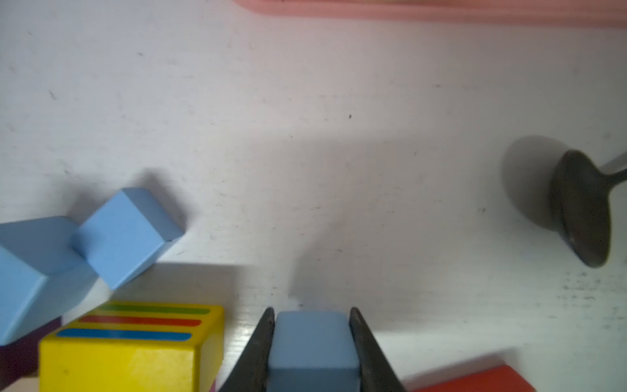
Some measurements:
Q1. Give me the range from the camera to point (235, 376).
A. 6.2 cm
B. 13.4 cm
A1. A

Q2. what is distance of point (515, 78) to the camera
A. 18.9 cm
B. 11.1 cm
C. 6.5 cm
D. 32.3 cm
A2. B

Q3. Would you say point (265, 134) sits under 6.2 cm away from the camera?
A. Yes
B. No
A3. B

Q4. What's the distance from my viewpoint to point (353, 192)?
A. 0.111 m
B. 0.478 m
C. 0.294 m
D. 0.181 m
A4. A

